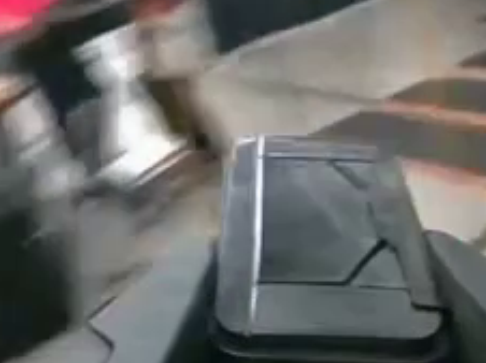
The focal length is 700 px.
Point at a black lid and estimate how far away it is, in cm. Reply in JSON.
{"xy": [327, 288], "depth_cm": 9.2}
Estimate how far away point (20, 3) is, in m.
2.943
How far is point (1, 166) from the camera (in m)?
2.477
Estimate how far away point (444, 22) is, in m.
4.965
